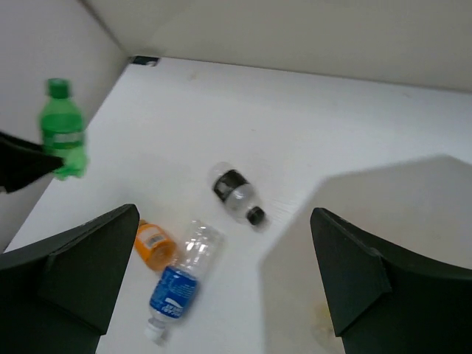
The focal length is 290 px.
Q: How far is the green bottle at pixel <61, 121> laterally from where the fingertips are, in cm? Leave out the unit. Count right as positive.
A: -25.6
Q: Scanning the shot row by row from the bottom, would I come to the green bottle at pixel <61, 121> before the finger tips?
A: no
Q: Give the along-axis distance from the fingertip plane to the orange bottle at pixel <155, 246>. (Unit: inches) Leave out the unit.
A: 5.9
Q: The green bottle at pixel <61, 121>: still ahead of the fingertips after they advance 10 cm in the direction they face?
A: yes
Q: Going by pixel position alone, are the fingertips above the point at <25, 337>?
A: yes
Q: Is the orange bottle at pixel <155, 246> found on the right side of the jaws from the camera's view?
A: no
